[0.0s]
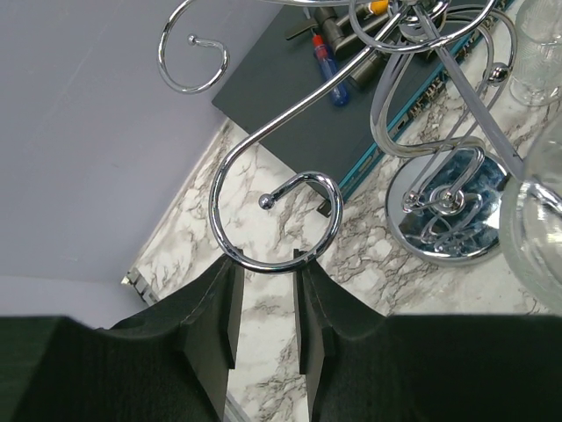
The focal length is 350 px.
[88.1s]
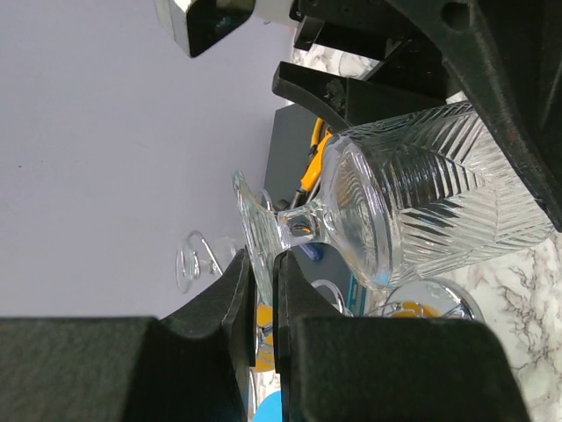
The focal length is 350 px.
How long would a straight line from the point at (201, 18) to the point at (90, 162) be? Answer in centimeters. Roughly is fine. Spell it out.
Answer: fifty-five centimetres
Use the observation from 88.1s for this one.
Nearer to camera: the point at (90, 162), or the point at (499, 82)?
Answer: the point at (499, 82)
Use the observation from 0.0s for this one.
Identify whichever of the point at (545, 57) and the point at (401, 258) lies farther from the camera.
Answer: the point at (401, 258)
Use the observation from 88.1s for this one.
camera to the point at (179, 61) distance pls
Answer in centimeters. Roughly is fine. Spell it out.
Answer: seventy-one centimetres
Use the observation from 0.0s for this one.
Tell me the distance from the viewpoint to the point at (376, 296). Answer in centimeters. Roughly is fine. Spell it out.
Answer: forty-three centimetres
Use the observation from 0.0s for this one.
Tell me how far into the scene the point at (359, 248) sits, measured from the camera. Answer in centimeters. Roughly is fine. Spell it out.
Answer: forty-five centimetres
